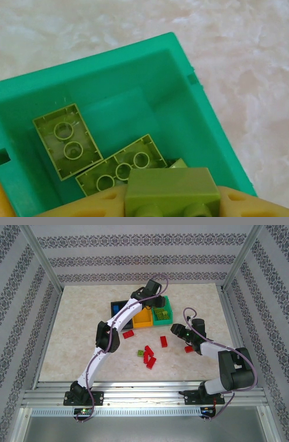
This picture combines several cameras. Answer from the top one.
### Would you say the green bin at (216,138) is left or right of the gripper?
Right.

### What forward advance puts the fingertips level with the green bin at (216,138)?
5.7 cm.

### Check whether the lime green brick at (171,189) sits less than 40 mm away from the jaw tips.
Yep.

